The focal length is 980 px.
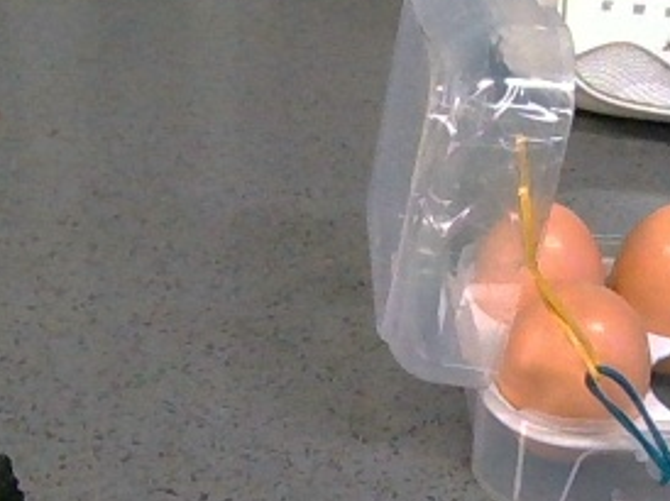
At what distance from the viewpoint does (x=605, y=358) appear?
0.26m

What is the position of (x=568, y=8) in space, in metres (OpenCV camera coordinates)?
(0.114, -0.118, 0.483)

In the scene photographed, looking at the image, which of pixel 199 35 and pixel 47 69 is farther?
pixel 199 35

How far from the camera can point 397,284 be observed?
25.6cm

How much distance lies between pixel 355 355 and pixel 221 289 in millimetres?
63

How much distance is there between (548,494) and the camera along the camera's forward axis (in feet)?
0.89

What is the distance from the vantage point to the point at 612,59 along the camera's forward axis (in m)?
0.49

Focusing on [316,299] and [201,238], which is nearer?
[316,299]

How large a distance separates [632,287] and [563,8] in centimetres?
22.2

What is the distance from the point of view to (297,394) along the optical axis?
0.32 m

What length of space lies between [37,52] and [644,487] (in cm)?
45.3

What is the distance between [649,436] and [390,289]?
0.261 feet

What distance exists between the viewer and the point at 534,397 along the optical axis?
262mm

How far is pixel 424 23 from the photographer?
24.7cm

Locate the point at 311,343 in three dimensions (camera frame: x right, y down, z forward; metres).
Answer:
(-0.008, 0.033, 0.341)

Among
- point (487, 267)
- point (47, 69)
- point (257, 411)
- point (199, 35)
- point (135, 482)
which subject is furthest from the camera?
point (199, 35)

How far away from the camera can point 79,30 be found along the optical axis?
0.63m

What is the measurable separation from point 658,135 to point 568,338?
1.001 ft

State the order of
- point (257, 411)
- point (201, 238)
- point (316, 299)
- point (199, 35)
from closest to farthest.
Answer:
1. point (257, 411)
2. point (316, 299)
3. point (201, 238)
4. point (199, 35)

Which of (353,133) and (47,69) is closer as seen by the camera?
(353,133)

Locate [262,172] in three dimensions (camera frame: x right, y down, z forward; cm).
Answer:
(-3.4, -3.6, 46.2)

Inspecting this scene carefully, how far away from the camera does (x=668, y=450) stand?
259 mm

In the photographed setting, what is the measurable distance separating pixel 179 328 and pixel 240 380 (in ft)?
0.12
